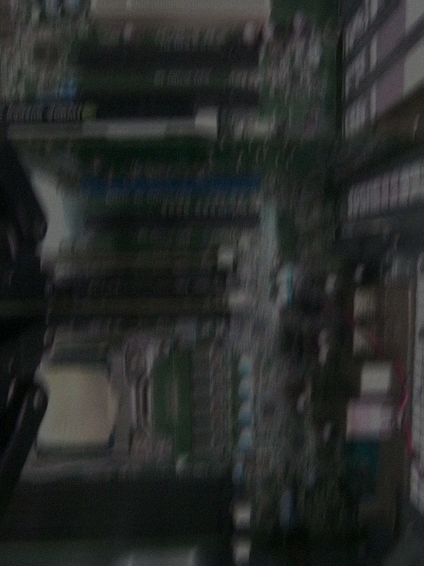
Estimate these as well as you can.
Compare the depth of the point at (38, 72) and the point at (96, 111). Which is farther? The point at (38, 72) is the more distant one.
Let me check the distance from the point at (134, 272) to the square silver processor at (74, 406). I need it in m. About 0.078 m.
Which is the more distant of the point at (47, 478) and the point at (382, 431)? The point at (47, 478) sits farther back.
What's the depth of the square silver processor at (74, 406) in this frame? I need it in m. I'd say 0.183 m.
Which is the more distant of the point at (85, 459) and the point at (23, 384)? Farther: the point at (85, 459)
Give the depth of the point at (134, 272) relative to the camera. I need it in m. Approximately 0.184 m.
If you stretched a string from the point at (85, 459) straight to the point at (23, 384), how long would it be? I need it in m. Roughly 0.107 m in a straight line.
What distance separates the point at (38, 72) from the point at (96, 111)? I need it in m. It comes to 0.096 m.
